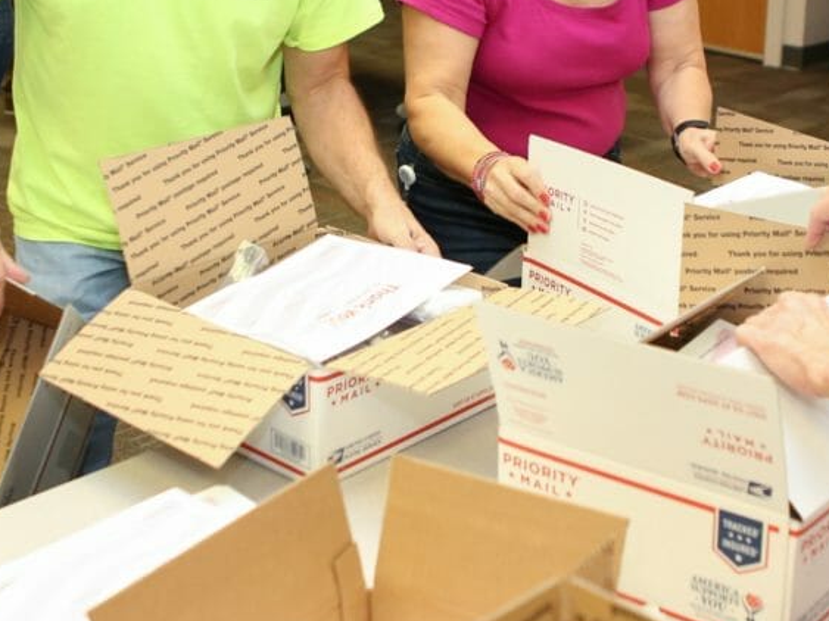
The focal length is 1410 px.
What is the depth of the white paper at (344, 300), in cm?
152.6
